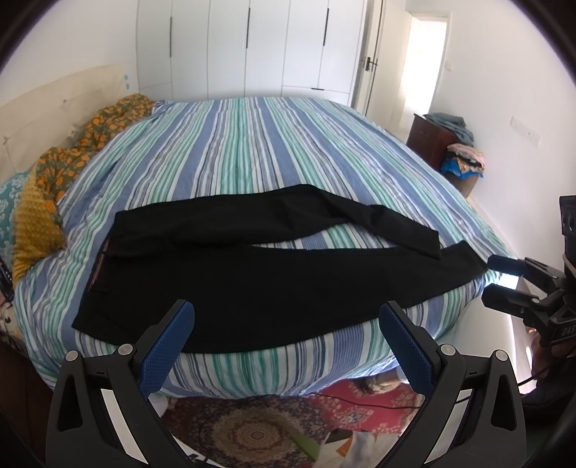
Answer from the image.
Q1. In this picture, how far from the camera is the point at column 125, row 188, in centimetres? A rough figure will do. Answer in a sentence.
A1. The camera sees the point at column 125, row 188 at a depth of 57cm.

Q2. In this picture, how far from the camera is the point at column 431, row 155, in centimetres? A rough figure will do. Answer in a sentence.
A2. The camera sees the point at column 431, row 155 at a depth of 166cm.

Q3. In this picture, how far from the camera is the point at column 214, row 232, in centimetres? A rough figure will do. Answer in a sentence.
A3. The camera sees the point at column 214, row 232 at a depth of 44cm.

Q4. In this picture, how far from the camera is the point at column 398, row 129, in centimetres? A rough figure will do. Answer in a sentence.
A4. The camera sees the point at column 398, row 129 at a depth of 290cm.

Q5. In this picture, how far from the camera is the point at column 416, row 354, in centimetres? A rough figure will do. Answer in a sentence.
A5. The camera sees the point at column 416, row 354 at a depth of 7cm.

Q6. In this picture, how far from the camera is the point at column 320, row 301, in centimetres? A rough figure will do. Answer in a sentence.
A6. The camera sees the point at column 320, row 301 at a depth of 36cm.

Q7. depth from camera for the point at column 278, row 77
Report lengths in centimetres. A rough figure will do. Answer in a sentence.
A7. The range from the camera to the point at column 278, row 77 is 191cm.

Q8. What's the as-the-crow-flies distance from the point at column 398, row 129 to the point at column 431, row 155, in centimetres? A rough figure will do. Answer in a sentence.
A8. distance from the point at column 398, row 129 to the point at column 431, row 155 is roughly 160cm

